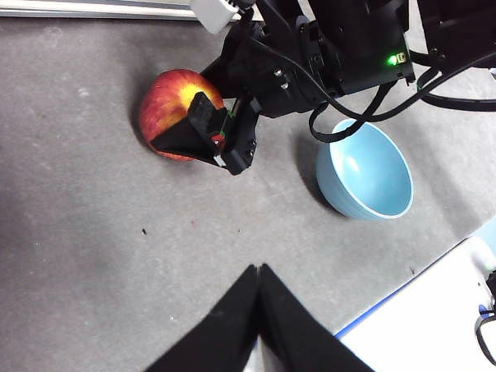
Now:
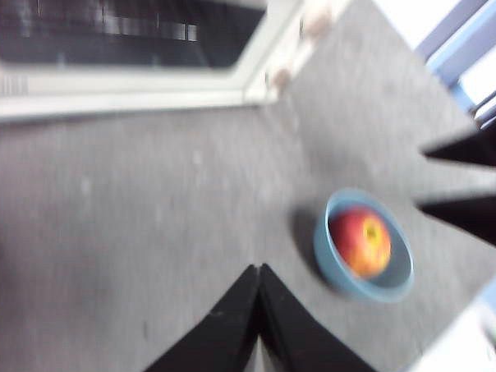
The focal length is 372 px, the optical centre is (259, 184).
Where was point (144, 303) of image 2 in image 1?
[144, 207]
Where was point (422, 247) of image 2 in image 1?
[422, 180]
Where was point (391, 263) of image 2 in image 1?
[390, 185]
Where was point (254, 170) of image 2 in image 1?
hidden
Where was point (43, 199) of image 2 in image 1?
[39, 98]
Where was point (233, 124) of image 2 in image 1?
hidden
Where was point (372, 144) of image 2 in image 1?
hidden
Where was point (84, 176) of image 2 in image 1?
[80, 78]
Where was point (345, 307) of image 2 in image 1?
[342, 228]
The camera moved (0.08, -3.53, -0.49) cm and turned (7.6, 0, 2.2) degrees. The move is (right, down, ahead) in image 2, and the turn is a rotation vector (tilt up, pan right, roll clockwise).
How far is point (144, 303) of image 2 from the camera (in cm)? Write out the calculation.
Same point in image 1: (144, 207)
Lens distortion: small
Corrected for the turn = (144, 207) rotated by (-7.6, 0, -2.2) degrees = (144, 262)
Disparity in y = 262 − 303 = -41 px
Pixels from centre = 262 − 184 = 78 px
Depth = (focal length × move down − pixels from centre × move ahead) ÷ disparity = (372 × (-3.53) − 78 × (-0.49)) ÷ (-41) = (-1313.16 − (-38.22)) ÷ (-41) = -1274.94 ÷ (-41) = 31.1 cm
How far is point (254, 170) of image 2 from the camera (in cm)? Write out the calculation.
Same point in image 1: hidden, so can't triangulate
Estimated depth ≈ 46.7 cm
